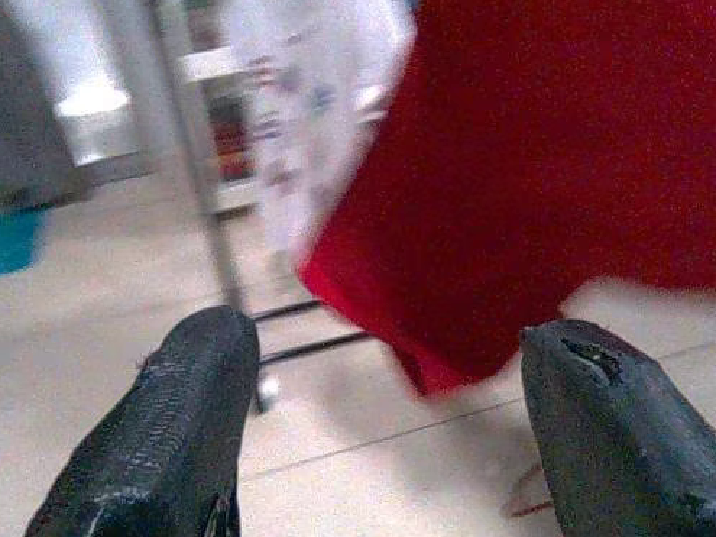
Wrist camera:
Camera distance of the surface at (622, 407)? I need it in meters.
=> 0.070 meters
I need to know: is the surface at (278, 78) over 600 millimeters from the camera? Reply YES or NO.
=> YES
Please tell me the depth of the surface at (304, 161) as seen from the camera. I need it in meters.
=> 1.050 meters
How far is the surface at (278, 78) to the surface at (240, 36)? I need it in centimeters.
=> 8.9 centimeters
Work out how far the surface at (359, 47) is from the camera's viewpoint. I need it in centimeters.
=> 87.3 centimeters
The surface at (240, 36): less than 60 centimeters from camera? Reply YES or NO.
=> NO
